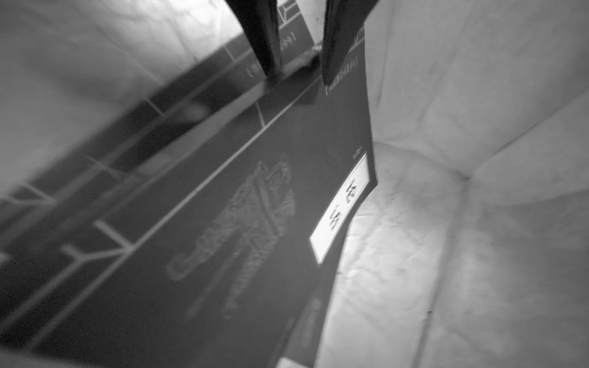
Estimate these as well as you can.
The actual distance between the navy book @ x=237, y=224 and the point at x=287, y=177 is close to 1.5 inches.
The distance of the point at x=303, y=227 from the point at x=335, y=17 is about 3.7 inches.
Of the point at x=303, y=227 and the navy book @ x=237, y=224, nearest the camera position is the navy book @ x=237, y=224.
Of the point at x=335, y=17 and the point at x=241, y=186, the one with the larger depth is the point at x=241, y=186.
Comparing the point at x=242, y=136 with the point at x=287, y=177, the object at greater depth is the point at x=287, y=177.
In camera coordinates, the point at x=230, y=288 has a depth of 3.2 inches.
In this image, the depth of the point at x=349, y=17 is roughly 2.4 inches.
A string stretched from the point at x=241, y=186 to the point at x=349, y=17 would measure 2.6 inches.
